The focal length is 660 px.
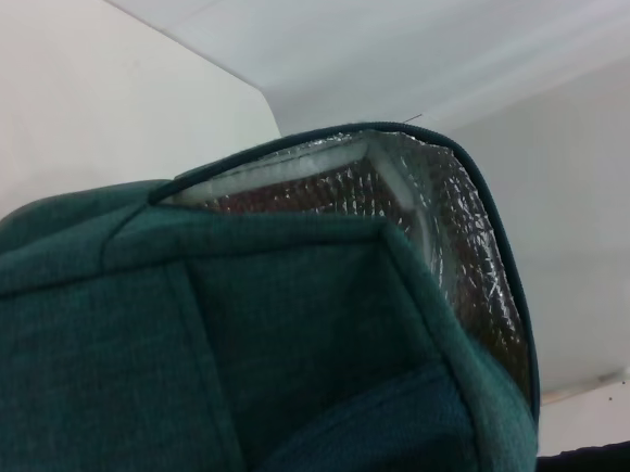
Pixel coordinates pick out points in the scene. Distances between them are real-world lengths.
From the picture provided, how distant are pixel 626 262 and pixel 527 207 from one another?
22.5 centimetres

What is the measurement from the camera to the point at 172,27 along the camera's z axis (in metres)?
0.58

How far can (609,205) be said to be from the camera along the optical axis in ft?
4.43

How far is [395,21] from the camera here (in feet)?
2.38

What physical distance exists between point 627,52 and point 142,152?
1.09 metres

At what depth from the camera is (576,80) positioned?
1317 millimetres

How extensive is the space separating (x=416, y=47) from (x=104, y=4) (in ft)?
1.46

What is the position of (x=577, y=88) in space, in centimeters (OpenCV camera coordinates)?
(51.6, -29.2, 131.9)

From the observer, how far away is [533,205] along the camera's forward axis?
1.38 m

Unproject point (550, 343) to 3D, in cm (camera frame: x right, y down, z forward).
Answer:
(50.1, 23.0, 142.5)

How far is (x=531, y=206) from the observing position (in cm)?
137.9

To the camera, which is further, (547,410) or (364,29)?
(547,410)

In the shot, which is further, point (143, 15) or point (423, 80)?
point (423, 80)

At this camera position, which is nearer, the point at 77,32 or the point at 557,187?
the point at 77,32

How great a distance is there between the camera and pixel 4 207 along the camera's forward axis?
0.31m

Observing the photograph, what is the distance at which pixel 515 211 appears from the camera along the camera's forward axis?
138.6cm

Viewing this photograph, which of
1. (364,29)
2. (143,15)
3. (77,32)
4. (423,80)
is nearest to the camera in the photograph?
(77,32)

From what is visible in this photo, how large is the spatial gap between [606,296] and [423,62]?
0.76 meters

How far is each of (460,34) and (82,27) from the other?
1.731 feet

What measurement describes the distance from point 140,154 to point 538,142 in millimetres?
1069

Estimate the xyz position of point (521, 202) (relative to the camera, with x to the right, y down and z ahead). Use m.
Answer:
(0.428, -0.070, 1.380)

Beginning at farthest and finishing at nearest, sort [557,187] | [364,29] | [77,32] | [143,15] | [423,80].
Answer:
1. [557,187]
2. [423,80]
3. [364,29]
4. [143,15]
5. [77,32]

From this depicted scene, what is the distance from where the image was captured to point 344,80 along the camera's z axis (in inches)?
34.07
